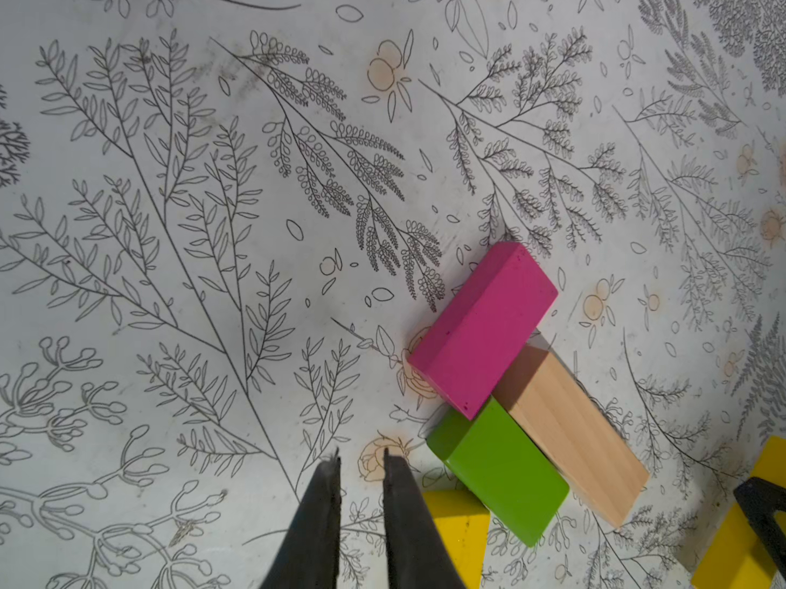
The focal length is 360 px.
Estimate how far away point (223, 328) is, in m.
0.119
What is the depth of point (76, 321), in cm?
10.6
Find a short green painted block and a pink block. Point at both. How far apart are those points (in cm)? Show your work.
Short green painted block: at (484, 448), depth ≈ 14.0 cm
Pink block: at (473, 343), depth ≈ 13.6 cm
Difference in the image plane ≈ 4.0 cm
Depth difference = 14.0 - 13.6 = 0.4 cm
Distance = √(difference in the image plane² + depth difference²) = √(4.0² + 0.4²) = 4.0 cm
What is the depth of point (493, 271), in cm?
13.9
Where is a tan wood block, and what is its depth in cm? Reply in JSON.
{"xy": [537, 392], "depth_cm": 14.6}
